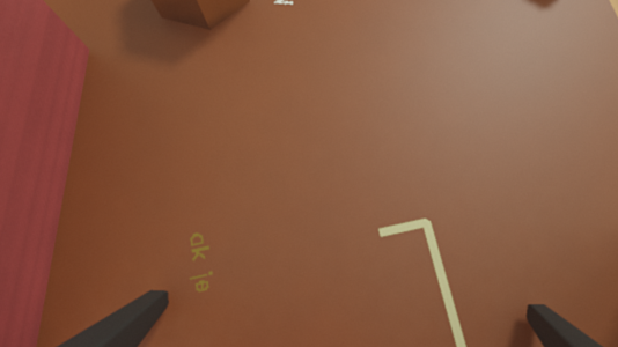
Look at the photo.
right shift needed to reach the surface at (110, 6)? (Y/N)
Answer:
N.
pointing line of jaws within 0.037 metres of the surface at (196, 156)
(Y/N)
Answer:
N.
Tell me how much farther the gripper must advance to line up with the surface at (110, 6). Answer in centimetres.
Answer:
5.1 centimetres.
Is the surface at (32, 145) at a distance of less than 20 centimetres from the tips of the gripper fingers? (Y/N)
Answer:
Y.
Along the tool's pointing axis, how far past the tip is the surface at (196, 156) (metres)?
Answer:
0.023 metres.
